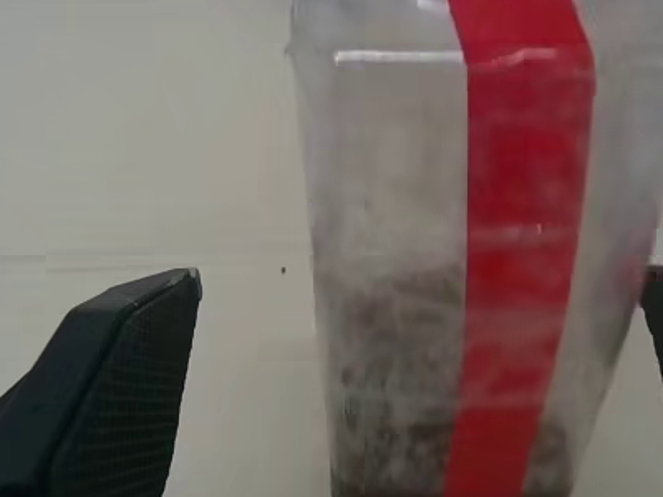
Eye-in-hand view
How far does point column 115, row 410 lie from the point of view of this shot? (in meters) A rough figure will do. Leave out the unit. 0.07
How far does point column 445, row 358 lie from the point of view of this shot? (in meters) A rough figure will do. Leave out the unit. 0.08
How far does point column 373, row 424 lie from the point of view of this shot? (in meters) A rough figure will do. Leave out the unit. 0.09
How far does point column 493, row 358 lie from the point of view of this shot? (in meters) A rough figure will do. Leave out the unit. 0.08
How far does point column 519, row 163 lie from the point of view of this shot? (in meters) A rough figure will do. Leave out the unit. 0.08
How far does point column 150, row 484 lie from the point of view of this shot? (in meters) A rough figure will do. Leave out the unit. 0.08
